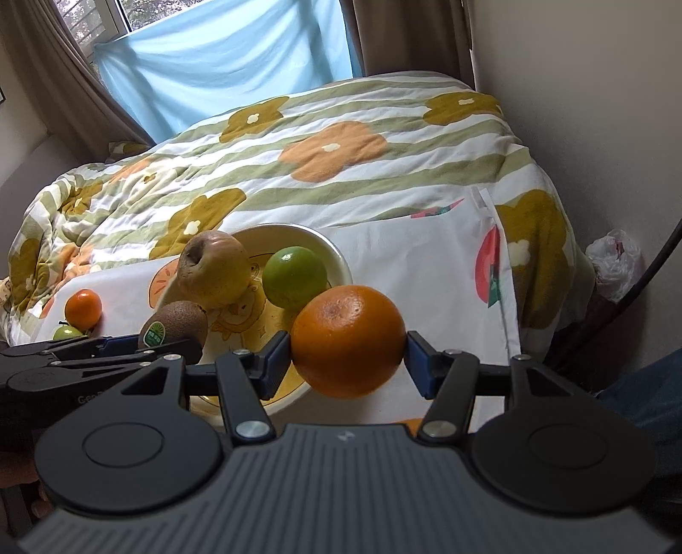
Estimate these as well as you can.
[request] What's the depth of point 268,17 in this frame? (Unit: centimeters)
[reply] 112.7 centimeters
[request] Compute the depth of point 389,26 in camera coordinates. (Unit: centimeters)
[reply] 105.1 centimeters
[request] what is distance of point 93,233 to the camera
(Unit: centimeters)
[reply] 93.1 centimeters
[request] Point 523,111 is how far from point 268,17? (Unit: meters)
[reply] 1.174 meters
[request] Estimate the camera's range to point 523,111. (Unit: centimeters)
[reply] 84.3 centimeters
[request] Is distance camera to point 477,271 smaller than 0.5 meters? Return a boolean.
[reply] true
